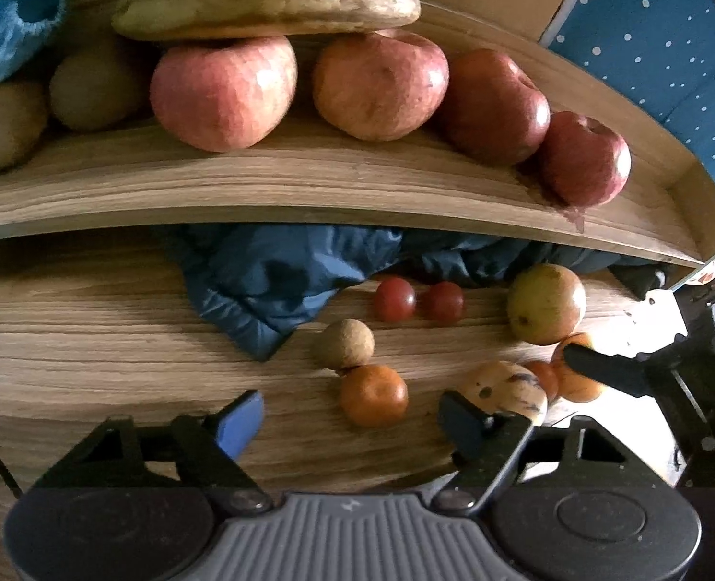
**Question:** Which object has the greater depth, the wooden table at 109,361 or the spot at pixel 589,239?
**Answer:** spot at pixel 589,239

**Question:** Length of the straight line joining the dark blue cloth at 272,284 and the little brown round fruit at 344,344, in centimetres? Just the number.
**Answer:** 4.5

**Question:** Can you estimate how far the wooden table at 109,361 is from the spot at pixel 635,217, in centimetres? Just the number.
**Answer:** 39.4

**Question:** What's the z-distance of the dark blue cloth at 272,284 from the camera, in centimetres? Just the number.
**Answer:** 16.6

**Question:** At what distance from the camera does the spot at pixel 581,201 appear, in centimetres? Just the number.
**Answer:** 18.3

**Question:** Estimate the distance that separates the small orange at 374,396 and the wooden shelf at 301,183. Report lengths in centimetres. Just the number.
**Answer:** 10.0

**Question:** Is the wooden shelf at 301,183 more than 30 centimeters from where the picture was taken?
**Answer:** no

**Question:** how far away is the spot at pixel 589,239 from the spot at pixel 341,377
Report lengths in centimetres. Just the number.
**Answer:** 18.1

